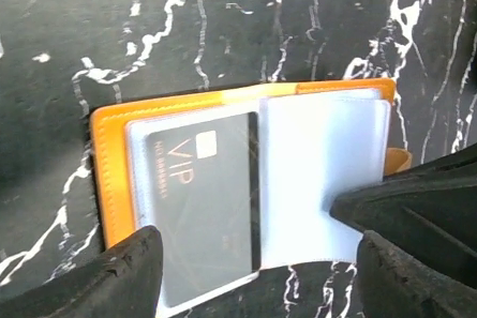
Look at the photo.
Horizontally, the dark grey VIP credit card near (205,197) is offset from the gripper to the left.
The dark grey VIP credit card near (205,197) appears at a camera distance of 207 mm.
